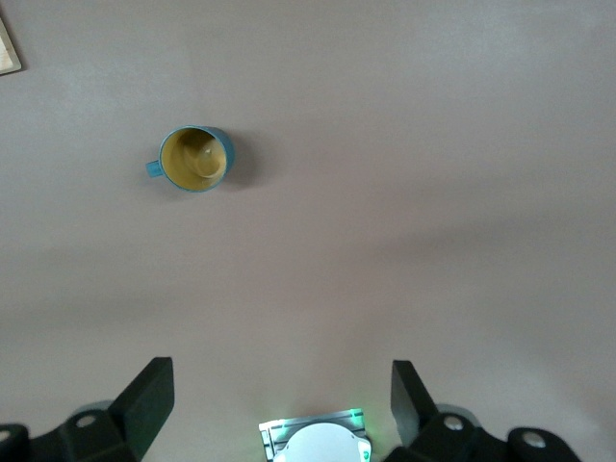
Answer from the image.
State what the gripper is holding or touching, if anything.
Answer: Nothing
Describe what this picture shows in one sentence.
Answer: A blue mug with a yellowish inside sits on a plain light grey surface, with two black gripper fingers and a white device with a green glow at the bottom edge and the corner of a pale object at the upper left.
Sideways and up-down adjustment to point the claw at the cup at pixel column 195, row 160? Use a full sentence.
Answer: The sideways and vertical offset from the gripper's axis to the cup at pixel column 195, row 160 is 15.3 cm left and 12.1 cm up.
